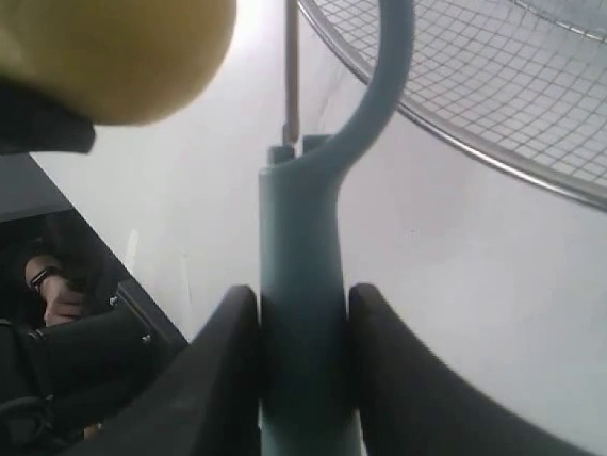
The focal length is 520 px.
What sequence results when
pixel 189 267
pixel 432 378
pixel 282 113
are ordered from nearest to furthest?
pixel 432 378 < pixel 282 113 < pixel 189 267

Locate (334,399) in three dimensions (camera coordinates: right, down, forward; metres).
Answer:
(0.006, 0.031, 0.098)

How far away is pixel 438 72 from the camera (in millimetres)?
246

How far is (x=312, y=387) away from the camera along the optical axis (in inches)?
3.83

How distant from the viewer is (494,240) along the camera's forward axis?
236 millimetres

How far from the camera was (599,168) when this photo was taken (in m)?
0.201

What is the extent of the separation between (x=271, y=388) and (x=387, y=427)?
0.030 metres

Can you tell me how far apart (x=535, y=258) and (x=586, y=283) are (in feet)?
0.069

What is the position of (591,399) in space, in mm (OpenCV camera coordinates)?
(113, 67, 215)

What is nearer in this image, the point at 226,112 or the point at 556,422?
the point at 556,422

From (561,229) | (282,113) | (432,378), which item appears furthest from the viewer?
(282,113)

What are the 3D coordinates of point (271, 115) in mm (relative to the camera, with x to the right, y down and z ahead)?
(-21, -74, 342)

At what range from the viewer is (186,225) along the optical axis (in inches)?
17.00

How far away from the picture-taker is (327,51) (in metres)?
0.300

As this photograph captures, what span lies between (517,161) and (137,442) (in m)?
0.135

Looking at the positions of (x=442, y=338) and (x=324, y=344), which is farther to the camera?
(x=442, y=338)

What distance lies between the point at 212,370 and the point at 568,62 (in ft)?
0.626

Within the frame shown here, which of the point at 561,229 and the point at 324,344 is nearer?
the point at 324,344

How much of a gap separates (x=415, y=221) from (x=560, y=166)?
0.075m

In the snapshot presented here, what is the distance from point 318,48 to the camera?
305 mm

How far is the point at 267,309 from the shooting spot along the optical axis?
0.102 metres

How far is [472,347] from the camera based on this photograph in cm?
25.0

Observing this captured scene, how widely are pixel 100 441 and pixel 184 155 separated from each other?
0.378 meters
